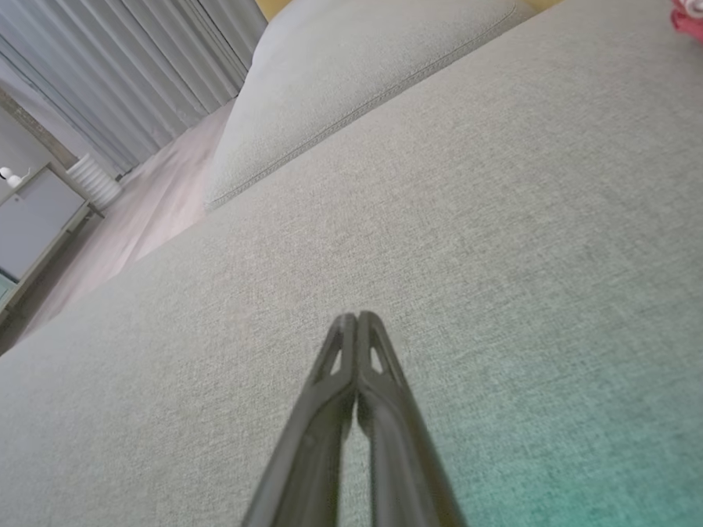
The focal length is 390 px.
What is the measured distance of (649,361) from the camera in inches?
4.26

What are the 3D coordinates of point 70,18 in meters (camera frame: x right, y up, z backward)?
(-2.127, 1.861, -2.974)

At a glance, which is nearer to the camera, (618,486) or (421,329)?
(618,486)

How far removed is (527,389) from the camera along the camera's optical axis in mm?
119

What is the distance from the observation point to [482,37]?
49.2 cm

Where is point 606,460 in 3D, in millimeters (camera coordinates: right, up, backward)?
(69, -53, -98)

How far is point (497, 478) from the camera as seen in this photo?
0.354 ft

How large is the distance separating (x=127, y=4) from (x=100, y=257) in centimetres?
212.6

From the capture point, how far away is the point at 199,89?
338.7 centimetres

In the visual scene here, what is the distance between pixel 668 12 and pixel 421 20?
392mm

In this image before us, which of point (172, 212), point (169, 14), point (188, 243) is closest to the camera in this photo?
point (188, 243)

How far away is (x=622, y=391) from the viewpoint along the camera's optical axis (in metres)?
0.107

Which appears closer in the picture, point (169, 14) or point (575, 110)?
point (575, 110)

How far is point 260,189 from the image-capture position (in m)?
0.361

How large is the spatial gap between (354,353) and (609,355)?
0.273 feet

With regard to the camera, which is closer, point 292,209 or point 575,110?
point 575,110

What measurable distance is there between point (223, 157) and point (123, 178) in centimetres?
352.2

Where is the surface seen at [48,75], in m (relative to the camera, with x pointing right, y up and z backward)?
(-2.462, 1.529, -3.166)

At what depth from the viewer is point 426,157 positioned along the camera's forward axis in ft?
0.776

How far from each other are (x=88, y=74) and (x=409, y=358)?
407.3 centimetres

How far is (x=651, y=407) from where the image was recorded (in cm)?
10.1

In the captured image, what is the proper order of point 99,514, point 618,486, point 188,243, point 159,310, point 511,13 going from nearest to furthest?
1. point 618,486
2. point 99,514
3. point 159,310
4. point 188,243
5. point 511,13

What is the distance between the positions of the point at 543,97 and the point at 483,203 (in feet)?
0.290
